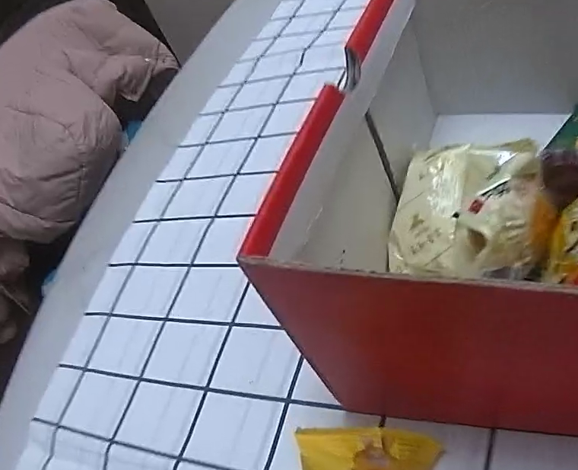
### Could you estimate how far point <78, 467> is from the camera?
Estimated at 27.7 cm.

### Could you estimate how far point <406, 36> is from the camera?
Estimated at 28.9 cm.

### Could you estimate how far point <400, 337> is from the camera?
Estimated at 16.3 cm.

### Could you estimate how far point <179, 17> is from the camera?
Estimated at 121.4 cm.

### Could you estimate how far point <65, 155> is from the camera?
Estimated at 83.7 cm.

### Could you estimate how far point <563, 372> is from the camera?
Estimated at 14.7 cm.

